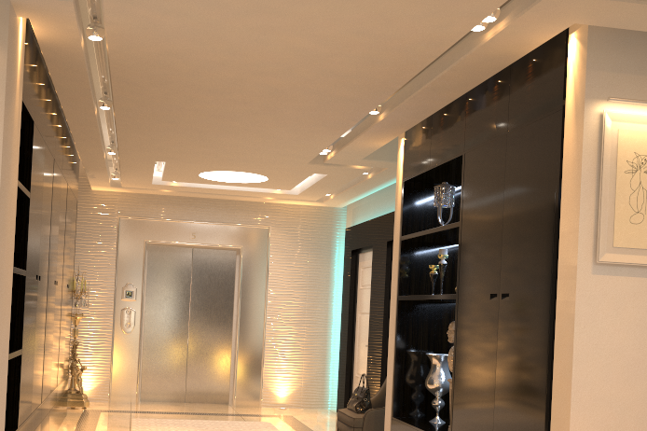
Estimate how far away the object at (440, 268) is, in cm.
620.9
